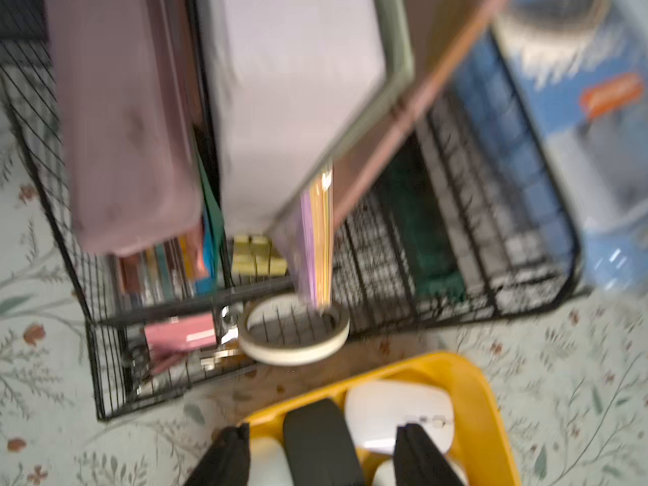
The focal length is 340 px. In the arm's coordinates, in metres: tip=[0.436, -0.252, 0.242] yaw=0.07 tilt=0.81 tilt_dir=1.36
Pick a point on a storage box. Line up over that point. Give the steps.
Storage box: pixel (494, 435)
Where the gripper would land: (246, 386)
Gap right in the picture ≈ 0.206 m
Gap up in the picture ≈ -0.038 m
Picture right, in the arm's axes = (cos(yaw), sin(yaw)) = (cos(0.07), sin(0.07)) = (0.998, 0.070)
Picture up, in the arm's axes = (-sin(yaw), cos(yaw)) = (-0.070, 0.998)
Move = gap right × picture right + gap up × picture up = 0.206 × (0.998, 0.070) + (-0.038) × (-0.070, 0.998) = (0.208, -0.024) m
New position = tip + move = (0.436, -0.252) + (0.208, -0.024) = (0.644, -0.276) m
Length of the move = √(0.208² + (-0.024)²) = 0.209 m
Already lined up (within 0.02 m)? 0.209 ≥ 0.02, so no
